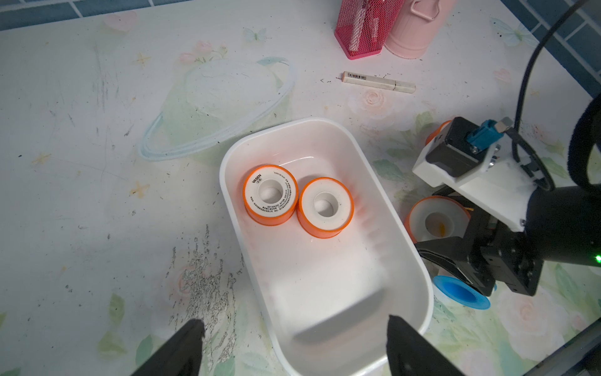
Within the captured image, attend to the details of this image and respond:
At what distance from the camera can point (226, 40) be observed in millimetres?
373

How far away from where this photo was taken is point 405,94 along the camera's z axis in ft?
1.217

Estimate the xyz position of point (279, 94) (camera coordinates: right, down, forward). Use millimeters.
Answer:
(-24, -163, 346)

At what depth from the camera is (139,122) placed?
31.0 cm

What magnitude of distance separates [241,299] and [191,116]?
0.842 ft

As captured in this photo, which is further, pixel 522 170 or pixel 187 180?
pixel 187 180

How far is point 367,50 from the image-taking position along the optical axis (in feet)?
1.245

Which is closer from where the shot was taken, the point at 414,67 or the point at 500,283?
the point at 500,283

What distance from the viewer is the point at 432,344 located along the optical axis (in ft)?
0.824

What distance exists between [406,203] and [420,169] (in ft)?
0.393

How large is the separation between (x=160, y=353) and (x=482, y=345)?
0.353m

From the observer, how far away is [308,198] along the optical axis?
0.266 metres

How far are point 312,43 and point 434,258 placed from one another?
38.7 centimetres

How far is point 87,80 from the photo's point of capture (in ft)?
1.070

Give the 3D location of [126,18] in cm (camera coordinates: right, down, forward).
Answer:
(-29.4, -29.9, 37.1)

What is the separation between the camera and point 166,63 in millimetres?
348

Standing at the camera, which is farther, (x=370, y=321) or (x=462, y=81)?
(x=462, y=81)
